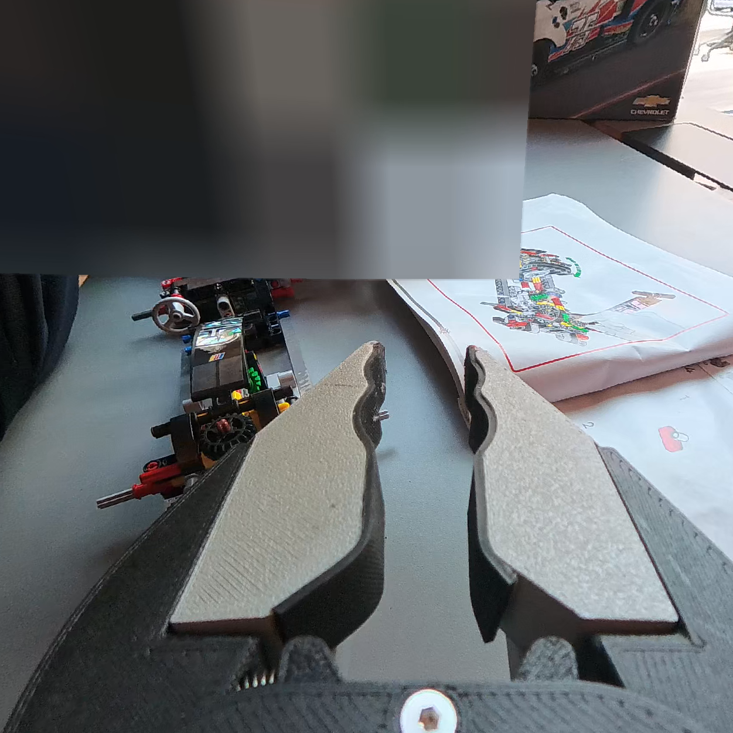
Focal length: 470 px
[INFO] depth at pixel 609,323: 25.7 cm
[INFO] pixel 626,561 or pixel 24,372 farther away: pixel 24,372
[INFO] closest to lens, pixel 679,368 or pixel 602,3: pixel 679,368
